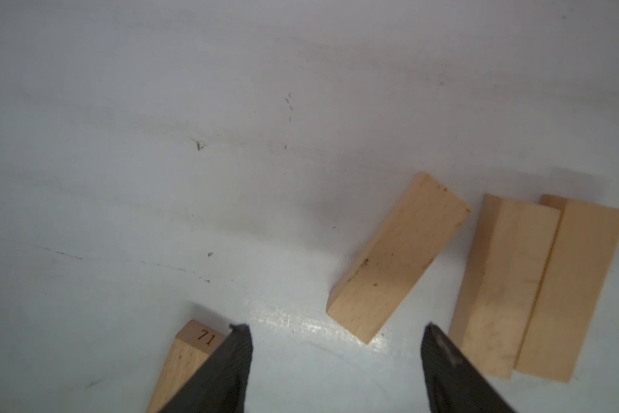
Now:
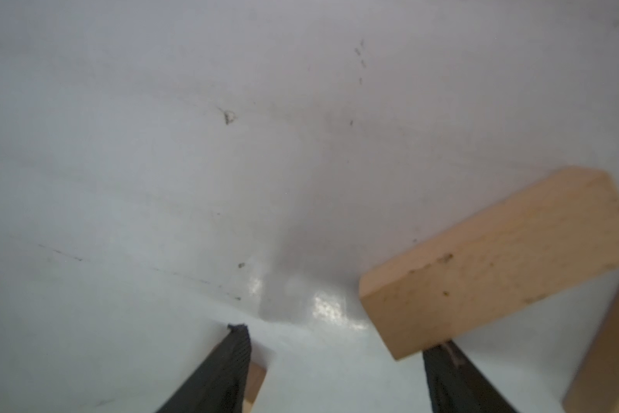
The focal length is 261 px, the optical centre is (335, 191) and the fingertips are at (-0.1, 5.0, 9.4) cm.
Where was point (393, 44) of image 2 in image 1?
[310, 94]
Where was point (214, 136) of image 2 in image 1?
[188, 159]
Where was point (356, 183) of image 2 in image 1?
[291, 189]
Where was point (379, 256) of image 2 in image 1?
[311, 242]
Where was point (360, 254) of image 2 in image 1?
[297, 239]
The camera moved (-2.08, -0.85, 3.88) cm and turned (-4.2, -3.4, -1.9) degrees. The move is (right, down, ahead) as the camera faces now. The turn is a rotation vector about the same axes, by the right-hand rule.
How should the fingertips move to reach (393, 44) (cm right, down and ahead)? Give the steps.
Match in image 1: (310, 94)
Lens distortion: small
Without the rotation = (310, 94) rotated by (4.2, 3.4, 1.9) degrees = (329, 71)
Disparity in x = 329 - 393 = -64 px
Pixels from centre = 329 - 335 = -6 px
Depth = (focal length * move right - pixels from centre * move ahead) / disparity = (261 * (-2.08) - (-6) * 3.88) / (-64) = (-542.88 - (-23.28)) / (-64) = -519.6 / (-64) = 8.1 cm
Right of the camera: about 1.8 cm
Down from the camera: about -4.3 cm
From the fingertips = (right, down, depth) - fingertips = (1.8, -4.3, 8.1) - (-0.1, 5.0, 9.4) = (1.9, -9.3, -1.3) cm
Between the fingers? no
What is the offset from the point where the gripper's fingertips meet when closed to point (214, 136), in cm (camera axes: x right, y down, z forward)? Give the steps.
Match in image 1: (188, 159)
Lens distortion: small
Without the rotation = (188, 159) rotated by (4.2, 3.4, 1.9) degrees = (208, 136)
Disparity in x = 208 - 214 = -6 px, too small to triangulate
Estimated depth: about 9.2 cm
Right of the camera = (x - centre x) * depth / focal length = (214 - 335) * 9.2 / 261 = -4.3 cm
Down from the camera = (y - centre y) * depth / focal length = (136 - 191) * 9.2 / 261 = -1.9 cm
From the fingertips = (right, down, depth) - fingertips = (-4.3, -1.9, 9.2) - (-0.1, 5.0, 9.4) = (-4.2, -6.9, -0.2) cm
Between the fingers? no
